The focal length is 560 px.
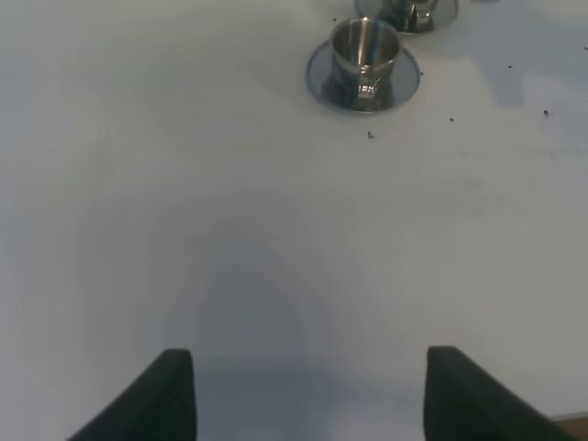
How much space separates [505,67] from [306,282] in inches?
10.38

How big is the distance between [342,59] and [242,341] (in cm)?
22.9

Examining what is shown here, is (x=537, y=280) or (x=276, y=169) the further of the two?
(x=276, y=169)

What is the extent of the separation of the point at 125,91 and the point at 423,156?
9.78 inches

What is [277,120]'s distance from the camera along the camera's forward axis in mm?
448

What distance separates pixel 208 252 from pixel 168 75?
0.578 feet

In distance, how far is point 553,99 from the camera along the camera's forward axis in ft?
1.502

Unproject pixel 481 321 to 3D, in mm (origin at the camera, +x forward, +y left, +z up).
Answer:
(357, -120, -66)

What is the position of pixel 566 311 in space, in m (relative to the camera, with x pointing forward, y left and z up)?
(0.361, -0.175, -0.060)

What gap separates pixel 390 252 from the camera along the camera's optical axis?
0.384 m

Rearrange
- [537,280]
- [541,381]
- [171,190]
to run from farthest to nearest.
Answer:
1. [171,190]
2. [537,280]
3. [541,381]

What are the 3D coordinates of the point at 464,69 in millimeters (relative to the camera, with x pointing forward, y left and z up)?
(478, -145, 126)

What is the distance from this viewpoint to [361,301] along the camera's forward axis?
1.196ft

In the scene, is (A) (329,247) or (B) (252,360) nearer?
(B) (252,360)

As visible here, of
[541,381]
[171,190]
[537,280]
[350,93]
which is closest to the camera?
[541,381]

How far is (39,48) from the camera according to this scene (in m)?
0.495

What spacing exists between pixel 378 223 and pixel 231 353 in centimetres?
13.6

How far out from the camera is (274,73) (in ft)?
1.564

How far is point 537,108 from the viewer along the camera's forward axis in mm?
453

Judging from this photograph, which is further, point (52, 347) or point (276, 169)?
point (276, 169)

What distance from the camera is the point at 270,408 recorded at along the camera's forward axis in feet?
1.083

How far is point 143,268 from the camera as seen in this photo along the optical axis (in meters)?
0.379

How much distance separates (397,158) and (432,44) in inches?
5.23
